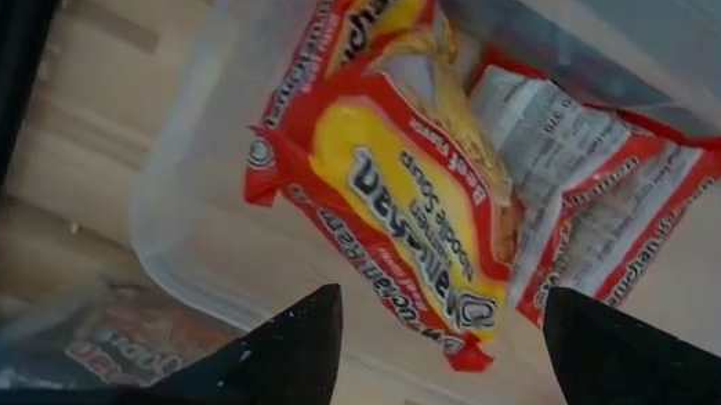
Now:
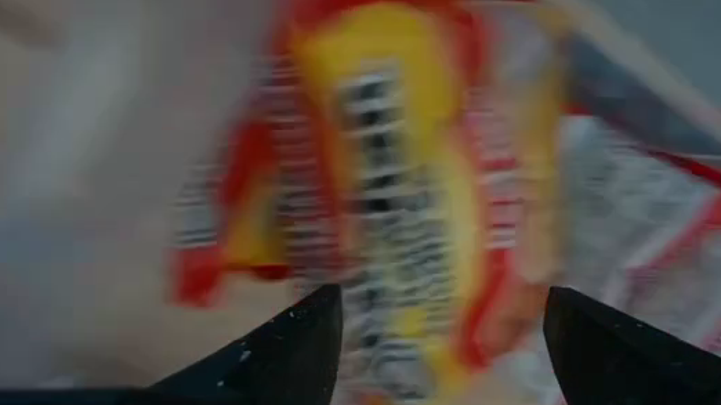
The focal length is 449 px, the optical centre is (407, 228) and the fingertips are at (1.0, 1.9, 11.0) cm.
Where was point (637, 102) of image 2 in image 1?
[588, 66]
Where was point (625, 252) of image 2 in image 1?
[565, 179]
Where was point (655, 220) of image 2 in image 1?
[589, 154]
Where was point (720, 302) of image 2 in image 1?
[644, 217]
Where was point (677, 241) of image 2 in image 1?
[606, 169]
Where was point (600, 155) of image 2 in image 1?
[549, 108]
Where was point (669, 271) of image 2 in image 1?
[602, 194]
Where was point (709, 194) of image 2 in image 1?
[633, 134]
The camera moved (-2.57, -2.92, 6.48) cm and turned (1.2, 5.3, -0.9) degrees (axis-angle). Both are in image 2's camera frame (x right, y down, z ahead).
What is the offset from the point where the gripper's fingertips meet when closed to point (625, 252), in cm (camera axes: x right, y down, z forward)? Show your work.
Same point in image 1: (565, 179)
Lens distortion: small
Corrected for the turn = (565, 179) rotated by (-1.2, -5.3, 0.9) degrees = (520, 192)
Shift in x = 520 − 625 = -105 px
Pixels from centre = 520 − 407 = 113 px
Depth = (focal length × move right − pixels from centre × move ahead) / shift = (449 × (-2.57) − 113 × 6.48) / (-105) = (-1153.93 − 732.24) / (-105) = -1886.17 / (-105) = 18.0 cm
Right of the camera = (x − centre x) × depth / focal length = (625 − 407) × 18.0 / 449 = 8.7 cm
Down from the camera = (y − centre y) × depth / focal length = (252 − 228) × 18.0 / 449 = 1.0 cm
Offset = (right, down, depth) − fingertips = (8.7, 1.0, 18.0) − (1.0, 1.9, 11.0) = (7.7, -0.9, 7.0) cm
Between the fingers? no
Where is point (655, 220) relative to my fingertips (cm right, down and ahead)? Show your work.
Same point in image 1: (589, 154)
Lens distortion: small
Corrected for the turn = (589, 154) rotated by (-1.2, -5.3, 0.9) degrees = (543, 168)
Shift in x = 543 − 655 = -112 px
Pixels from centre = 543 − 407 = 136 px
Depth = (focal length × move right − pixels from centre × move ahead) / shift = (449 × (-2.57) − 136 × 6.48) / (-112) = (-1153.93 − 881.28) / (-112) = -2035.21 / (-112) = 18.2 cm
Right of the camera = (x − centre x) × depth / focal length = (655 − 407) × 18.2 / 449 = 10.1 cm
Down from the camera = (y − centre y) × depth / focal length = (220 − 228) × 18.2 / 449 = -0.3 cm
Offset = (right, down, depth) − fingertips = (10.1, -0.3, 18.2) − (1.0, 1.9, 11.0) = (9.1, -2.2, 7.2) cm
Between the fingers? no
